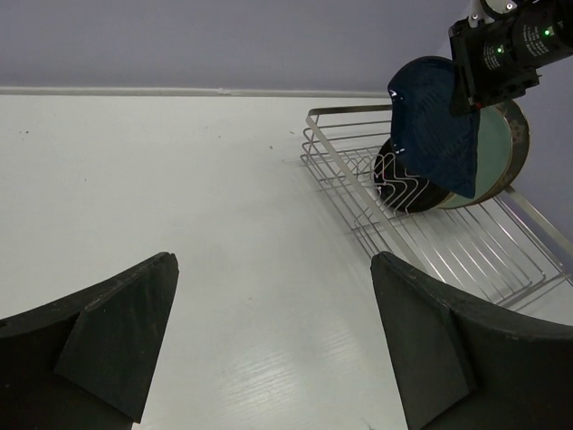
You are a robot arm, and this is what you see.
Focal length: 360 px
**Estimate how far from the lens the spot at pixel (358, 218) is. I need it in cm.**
60.6 centimetres.

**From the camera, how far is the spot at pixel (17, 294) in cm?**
37.6 centimetres.

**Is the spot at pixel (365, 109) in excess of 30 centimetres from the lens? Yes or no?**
Yes.

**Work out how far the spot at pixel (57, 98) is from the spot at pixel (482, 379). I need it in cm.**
69.6 centimetres.

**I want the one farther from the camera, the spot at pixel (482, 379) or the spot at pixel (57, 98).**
The spot at pixel (57, 98).

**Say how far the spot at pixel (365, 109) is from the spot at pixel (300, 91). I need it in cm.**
23.9 centimetres.

